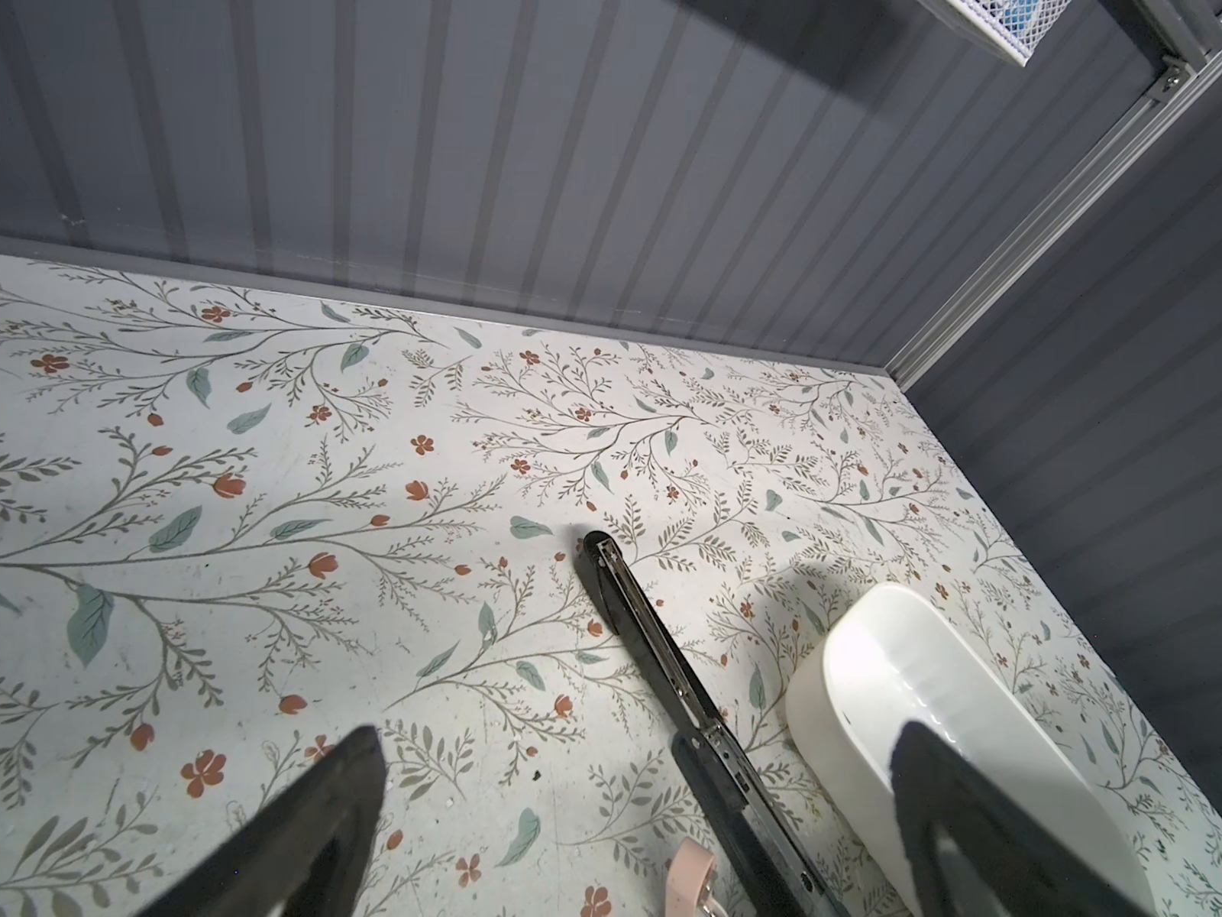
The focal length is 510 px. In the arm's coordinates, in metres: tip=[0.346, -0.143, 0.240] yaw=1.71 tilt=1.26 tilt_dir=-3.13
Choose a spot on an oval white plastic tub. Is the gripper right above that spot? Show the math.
Oval white plastic tub: pixel (893, 670)
Where the gripper would land: (450, 905)
Error right in the picture: about 0.333 m
Error up in the picture: about 0.156 m
Picture right, in the arm's axes = (cos(yaw), sin(yaw)) = (cos(1.71), sin(1.71)) = (-0.139, 0.990)
Picture up, in the arm's axes = (-sin(yaw), cos(yaw)) = (-0.990, -0.139)
Move = error right * picture right + error up * picture up = 0.333 * (-0.139, 0.990) + 0.156 * (-0.990, -0.139) = (-0.201, 0.308) m
New position = tip + move = (0.346, -0.143) + (-0.201, 0.308) = (0.145, 0.165) m
Distance to move = sqrt((-0.201)^2 + 0.308^2) = 0.368 m
Lined up (within 0.02 m)? 0.368 >= 0.02, so no
